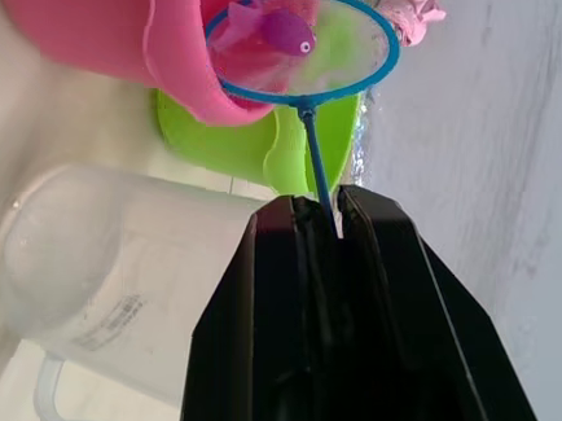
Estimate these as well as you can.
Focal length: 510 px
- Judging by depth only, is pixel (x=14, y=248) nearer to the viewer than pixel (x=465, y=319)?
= no
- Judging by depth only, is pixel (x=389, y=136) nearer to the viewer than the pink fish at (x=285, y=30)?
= no
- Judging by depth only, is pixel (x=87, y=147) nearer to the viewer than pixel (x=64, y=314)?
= no
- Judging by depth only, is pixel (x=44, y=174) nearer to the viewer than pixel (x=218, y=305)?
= no
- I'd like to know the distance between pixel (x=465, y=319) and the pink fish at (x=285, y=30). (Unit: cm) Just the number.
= 14.9
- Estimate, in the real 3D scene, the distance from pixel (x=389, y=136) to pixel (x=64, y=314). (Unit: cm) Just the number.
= 60.8
